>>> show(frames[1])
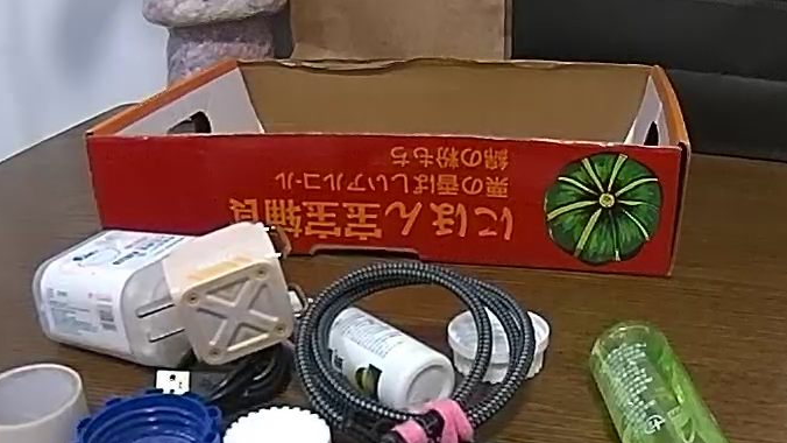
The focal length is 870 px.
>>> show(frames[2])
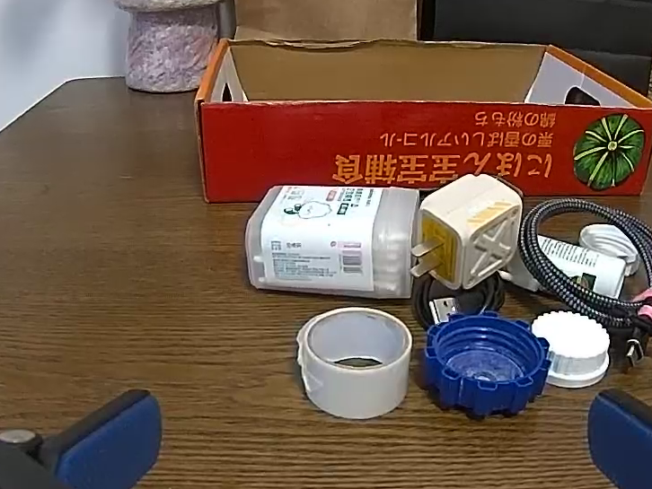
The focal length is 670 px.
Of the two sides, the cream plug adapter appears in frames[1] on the left.
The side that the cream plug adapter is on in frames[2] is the right.
